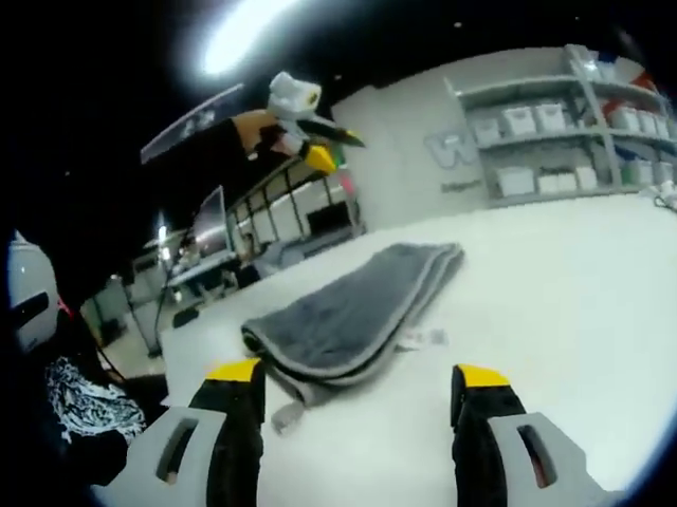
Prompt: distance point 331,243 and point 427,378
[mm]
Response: The distance from point 331,243 to point 427,378 is 2693 millimetres.

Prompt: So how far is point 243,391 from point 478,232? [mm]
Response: The distance of point 243,391 from point 478,232 is about 616 millimetres.

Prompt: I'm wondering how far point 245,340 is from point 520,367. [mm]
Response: Measured point to point, point 520,367 and point 245,340 are 265 millimetres apart.

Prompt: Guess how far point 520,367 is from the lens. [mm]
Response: The estimated depth of point 520,367 from the camera is 112 millimetres.

